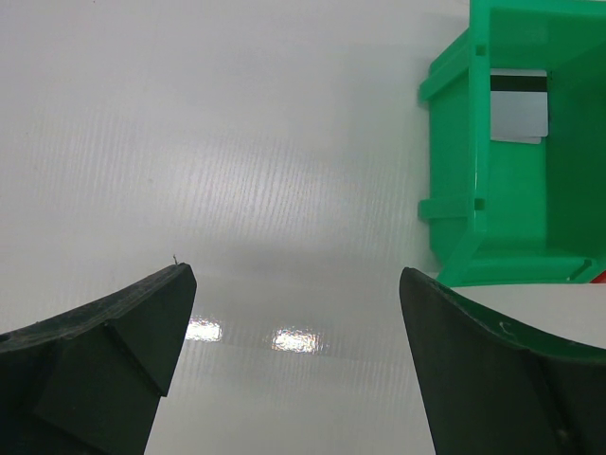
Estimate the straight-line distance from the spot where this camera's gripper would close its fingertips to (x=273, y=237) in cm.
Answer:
12.8

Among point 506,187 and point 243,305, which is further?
point 506,187

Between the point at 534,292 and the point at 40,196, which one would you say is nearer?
the point at 40,196

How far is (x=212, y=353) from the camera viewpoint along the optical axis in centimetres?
27.1

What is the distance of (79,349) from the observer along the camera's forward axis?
0.08m

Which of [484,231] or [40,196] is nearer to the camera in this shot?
[484,231]

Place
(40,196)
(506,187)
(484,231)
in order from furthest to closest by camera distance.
(506,187) → (40,196) → (484,231)

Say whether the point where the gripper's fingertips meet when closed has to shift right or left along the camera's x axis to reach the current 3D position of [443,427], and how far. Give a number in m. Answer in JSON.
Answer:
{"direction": "right", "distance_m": 0.041}

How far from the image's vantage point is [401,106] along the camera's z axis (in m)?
0.29

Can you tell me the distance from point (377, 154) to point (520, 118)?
120 mm

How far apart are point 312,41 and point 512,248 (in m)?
0.22

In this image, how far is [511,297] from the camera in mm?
298

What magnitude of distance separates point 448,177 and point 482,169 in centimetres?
4.1

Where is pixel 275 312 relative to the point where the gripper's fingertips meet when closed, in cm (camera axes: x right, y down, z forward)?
(-1.9, 4.4, 12.7)

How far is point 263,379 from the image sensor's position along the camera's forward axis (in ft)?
0.90

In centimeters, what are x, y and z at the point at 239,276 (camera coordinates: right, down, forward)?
(-5.0, 3.3, 27.3)

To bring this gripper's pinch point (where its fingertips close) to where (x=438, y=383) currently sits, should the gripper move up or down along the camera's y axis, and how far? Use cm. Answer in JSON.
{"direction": "down", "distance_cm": 2.6}

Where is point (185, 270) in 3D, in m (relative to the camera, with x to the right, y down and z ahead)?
(-0.046, 0.015, 0.138)

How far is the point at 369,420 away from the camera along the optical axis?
11.20 inches

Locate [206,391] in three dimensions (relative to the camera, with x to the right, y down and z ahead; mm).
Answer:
(-74, 118, 271)

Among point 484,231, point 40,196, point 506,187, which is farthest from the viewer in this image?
point 506,187

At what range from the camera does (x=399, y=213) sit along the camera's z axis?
0.29 m

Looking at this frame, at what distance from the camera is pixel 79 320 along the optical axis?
0.09 meters

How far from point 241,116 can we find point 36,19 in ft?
0.52

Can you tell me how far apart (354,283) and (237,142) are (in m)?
0.14

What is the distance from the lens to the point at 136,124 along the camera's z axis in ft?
0.87

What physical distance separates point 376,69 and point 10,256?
0.30 m
